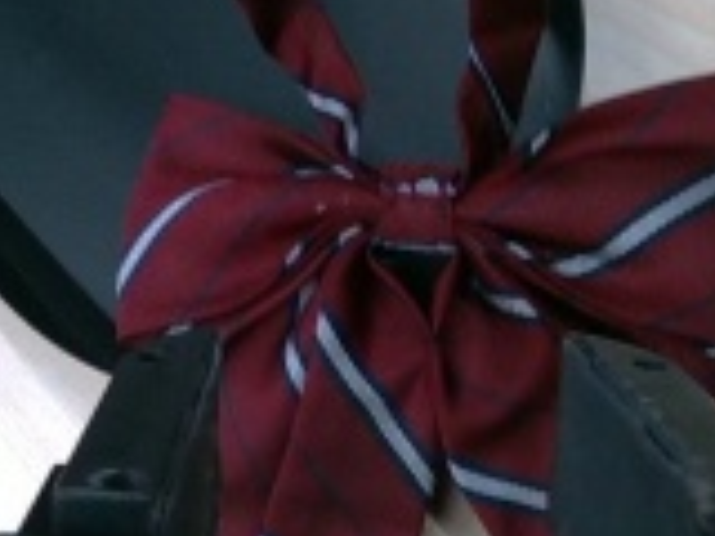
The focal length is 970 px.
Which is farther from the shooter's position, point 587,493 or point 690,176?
point 690,176

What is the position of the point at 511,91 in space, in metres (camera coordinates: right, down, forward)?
(0.028, -0.032, 0.183)

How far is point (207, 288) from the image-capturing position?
0.199 meters

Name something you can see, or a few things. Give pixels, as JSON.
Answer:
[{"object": "bow tie", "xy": [431, 310]}]

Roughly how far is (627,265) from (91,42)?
165 mm

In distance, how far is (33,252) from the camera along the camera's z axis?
0.256m

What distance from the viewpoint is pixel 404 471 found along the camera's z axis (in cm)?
19.7

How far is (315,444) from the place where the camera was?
19.6 centimetres

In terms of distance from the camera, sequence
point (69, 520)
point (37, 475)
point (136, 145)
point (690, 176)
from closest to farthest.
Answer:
point (69, 520), point (690, 176), point (37, 475), point (136, 145)

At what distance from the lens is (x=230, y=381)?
200 mm

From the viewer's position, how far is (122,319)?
19.9 centimetres

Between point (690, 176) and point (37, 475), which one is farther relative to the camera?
point (37, 475)

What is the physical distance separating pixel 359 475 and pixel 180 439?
0.123 m

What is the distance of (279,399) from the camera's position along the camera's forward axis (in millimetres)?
199

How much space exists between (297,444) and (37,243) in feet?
0.341

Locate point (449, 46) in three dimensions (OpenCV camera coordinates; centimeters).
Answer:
(2.2, -5.5, 25.0)

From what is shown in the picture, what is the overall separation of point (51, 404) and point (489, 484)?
116 millimetres

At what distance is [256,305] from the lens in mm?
195
